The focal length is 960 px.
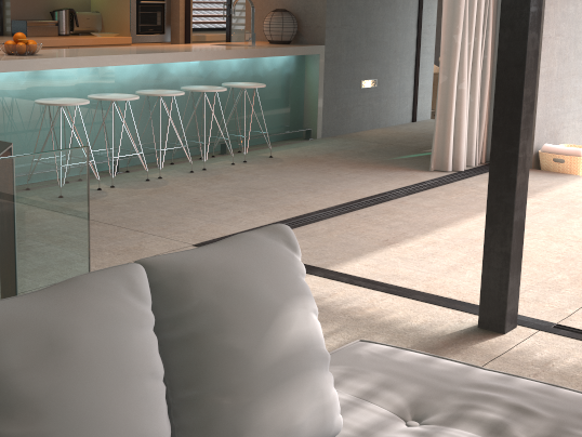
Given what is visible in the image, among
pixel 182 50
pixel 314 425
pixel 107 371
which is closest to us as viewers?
pixel 107 371

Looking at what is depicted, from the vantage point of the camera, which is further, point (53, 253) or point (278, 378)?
point (53, 253)

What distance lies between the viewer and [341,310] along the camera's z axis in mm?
4272

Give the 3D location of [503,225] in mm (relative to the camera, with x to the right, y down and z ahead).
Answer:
(871, 27, 3967)

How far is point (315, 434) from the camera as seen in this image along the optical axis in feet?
6.72

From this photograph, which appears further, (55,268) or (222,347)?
(55,268)

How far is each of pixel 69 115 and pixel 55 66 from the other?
36 cm

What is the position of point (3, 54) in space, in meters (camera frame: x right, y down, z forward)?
(-2.07, -1.18, 6.77)

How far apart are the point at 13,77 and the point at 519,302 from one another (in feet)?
12.6

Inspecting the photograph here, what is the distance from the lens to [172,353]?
1.83m

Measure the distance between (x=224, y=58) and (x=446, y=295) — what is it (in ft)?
13.2

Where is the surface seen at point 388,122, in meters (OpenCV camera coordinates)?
(1.05, -1.04, 10.34)

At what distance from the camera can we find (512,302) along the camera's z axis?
4.06 meters

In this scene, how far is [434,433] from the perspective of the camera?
7.27ft

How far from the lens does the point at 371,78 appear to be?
9.91 m

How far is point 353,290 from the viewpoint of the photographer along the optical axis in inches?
180

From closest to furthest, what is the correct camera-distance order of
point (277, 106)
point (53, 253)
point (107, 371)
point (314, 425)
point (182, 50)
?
1. point (107, 371)
2. point (314, 425)
3. point (53, 253)
4. point (182, 50)
5. point (277, 106)

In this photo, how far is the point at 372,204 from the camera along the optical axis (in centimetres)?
650

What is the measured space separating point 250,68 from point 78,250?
6.28 meters

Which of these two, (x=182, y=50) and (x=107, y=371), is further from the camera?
(x=182, y=50)

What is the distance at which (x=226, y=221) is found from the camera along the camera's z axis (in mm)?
5854

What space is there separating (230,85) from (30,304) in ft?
21.0

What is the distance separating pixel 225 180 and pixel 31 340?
563cm
